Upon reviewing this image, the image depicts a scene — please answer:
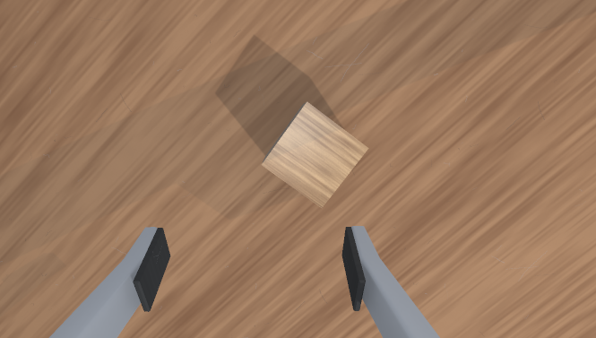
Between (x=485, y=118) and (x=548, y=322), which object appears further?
(x=548, y=322)

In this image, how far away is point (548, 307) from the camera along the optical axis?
28.7 cm

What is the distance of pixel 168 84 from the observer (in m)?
0.245

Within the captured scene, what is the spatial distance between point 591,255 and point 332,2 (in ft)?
0.947

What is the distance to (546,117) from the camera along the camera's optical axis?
26.2cm

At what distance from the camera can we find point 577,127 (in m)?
0.264

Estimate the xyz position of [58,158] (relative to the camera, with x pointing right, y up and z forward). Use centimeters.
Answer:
(-18.8, 0.8, 25.0)

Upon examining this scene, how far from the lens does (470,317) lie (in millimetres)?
286

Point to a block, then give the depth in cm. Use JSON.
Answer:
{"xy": [314, 154], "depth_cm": 21.0}

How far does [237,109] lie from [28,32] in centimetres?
16.1

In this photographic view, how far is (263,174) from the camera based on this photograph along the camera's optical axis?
259 mm

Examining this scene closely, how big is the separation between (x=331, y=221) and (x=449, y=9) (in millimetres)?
175

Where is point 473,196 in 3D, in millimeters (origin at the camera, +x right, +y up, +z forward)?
(137, -23, 269)

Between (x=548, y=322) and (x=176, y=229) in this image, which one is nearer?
(x=176, y=229)

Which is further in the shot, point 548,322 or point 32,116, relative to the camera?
point 548,322

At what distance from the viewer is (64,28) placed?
0.774 feet

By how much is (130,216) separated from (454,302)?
27.8cm

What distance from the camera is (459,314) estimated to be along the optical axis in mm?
285
